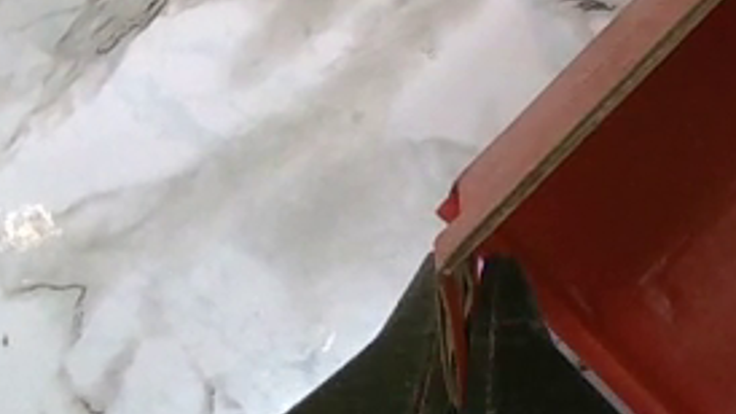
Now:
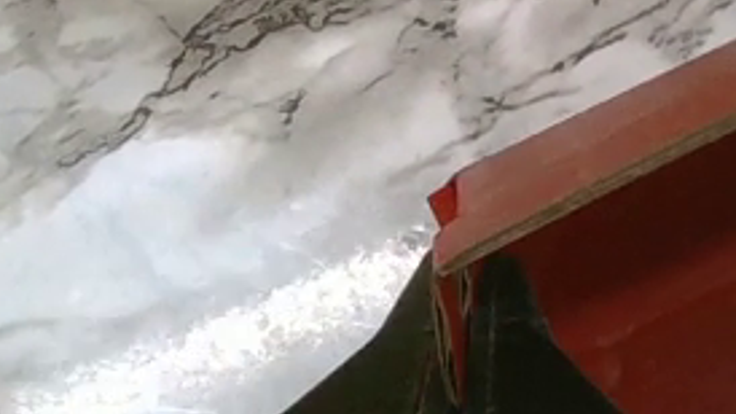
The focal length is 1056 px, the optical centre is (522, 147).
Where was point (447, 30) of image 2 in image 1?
out of view
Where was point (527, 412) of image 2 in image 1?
on the gripper
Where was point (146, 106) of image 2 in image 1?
out of view
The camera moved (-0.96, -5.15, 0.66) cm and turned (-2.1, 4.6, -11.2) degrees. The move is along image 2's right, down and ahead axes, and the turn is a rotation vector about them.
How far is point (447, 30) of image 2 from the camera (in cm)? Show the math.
In image 1: out of view, so can't triangulate
Depth ≈ 21.7 cm
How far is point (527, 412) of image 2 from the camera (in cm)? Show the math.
In image 1: it moves with the camera, so can't triangulate
Depth ≈ 8.9 cm
